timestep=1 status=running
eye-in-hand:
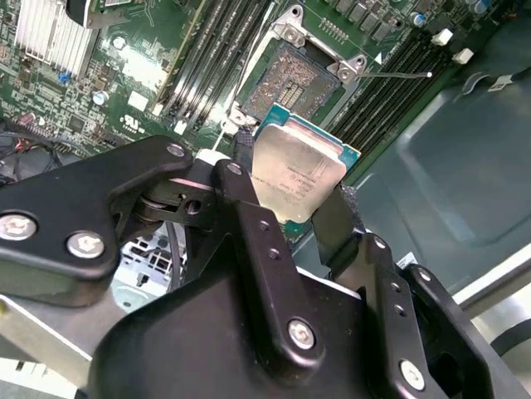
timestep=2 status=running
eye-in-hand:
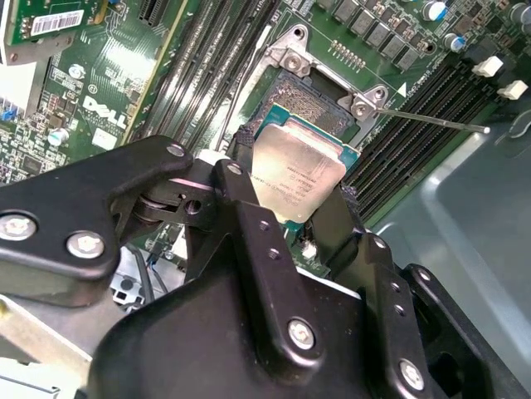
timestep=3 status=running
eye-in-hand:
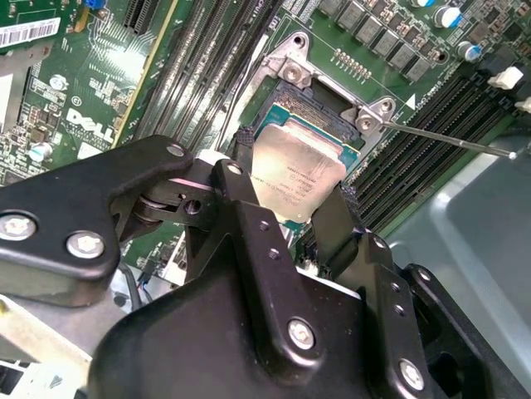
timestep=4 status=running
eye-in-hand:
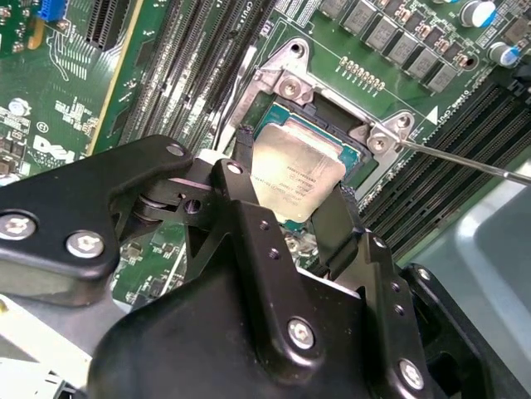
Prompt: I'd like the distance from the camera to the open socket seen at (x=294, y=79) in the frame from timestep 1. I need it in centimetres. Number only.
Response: 23.5

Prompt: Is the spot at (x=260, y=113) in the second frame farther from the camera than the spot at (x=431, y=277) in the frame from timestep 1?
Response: yes

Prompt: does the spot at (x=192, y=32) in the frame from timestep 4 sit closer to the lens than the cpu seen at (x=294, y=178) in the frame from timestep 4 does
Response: yes

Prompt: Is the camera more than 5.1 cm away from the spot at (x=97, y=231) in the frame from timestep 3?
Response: yes

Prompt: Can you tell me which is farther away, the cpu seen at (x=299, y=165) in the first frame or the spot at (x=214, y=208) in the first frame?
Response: cpu seen at (x=299, y=165) in the first frame

